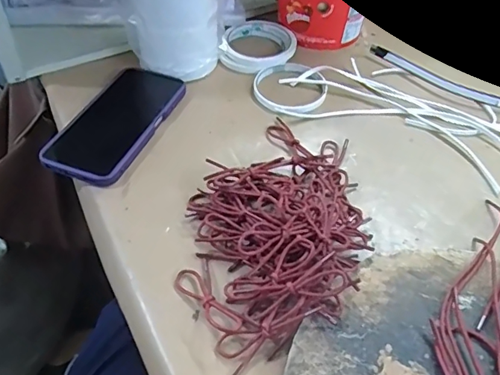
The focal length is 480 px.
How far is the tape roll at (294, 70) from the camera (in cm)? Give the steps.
Edge pixels: (252, 85), (327, 90)
Real size ≈ 8.5 cm
Size in pixels = √((327 − 252)² + (90 − 85)²) = 75 px
Depth = focal length × real size ÷ size in pixels = 480 × 8.5 ÷ 75 = 54.4 cm
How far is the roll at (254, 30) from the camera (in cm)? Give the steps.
Edge pixels: (219, 58), (293, 33)
Real size ≈ 9.7 cm
Size in pixels = √((293 − 219)² + (58 − 33)²) = 78 px
Depth = focal length × real size ÷ size in pixels = 480 × 9.7 ÷ 78 = 59.7 cm
